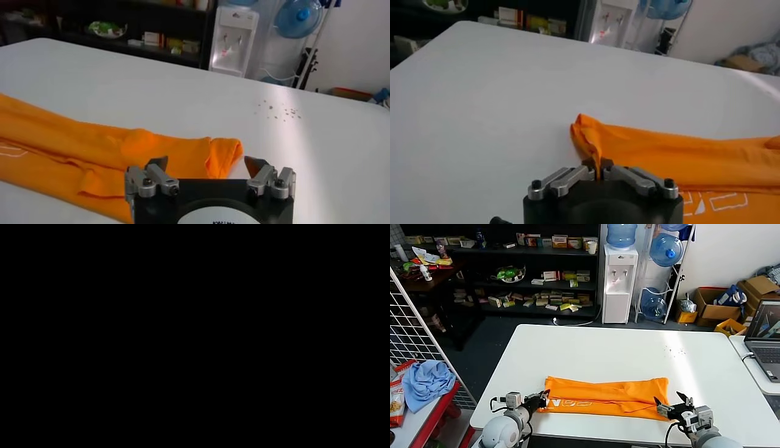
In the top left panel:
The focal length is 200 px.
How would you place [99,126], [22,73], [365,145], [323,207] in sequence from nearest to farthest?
[323,207], [99,126], [365,145], [22,73]

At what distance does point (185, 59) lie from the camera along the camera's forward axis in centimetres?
170.9

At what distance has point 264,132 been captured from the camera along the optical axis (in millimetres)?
421

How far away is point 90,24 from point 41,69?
1735 millimetres

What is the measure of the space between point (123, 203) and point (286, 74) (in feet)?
6.24

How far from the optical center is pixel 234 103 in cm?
50.6

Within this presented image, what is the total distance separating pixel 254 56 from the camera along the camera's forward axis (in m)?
1.74

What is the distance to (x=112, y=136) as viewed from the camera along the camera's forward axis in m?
0.35

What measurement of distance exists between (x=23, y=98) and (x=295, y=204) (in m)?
0.56

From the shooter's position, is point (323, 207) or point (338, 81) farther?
point (338, 81)

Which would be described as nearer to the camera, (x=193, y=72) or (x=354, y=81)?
(x=193, y=72)

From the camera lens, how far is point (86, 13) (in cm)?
198.4

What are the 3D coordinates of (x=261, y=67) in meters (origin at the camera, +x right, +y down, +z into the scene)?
(0.591, -0.419, 1.825)

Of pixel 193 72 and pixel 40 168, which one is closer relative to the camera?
pixel 40 168

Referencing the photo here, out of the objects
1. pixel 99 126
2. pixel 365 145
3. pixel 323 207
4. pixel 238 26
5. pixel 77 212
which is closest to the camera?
pixel 77 212

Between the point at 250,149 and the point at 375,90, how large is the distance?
2076mm

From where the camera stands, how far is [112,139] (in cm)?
34.2

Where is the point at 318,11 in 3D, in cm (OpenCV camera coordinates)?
(75.5, -63.3, 123.8)

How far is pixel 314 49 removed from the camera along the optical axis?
4.619ft

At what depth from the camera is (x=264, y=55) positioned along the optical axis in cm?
178.1

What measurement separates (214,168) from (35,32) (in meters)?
2.88

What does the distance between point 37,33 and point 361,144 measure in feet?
9.85

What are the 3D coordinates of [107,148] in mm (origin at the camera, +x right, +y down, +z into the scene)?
(-148, 58, 328)
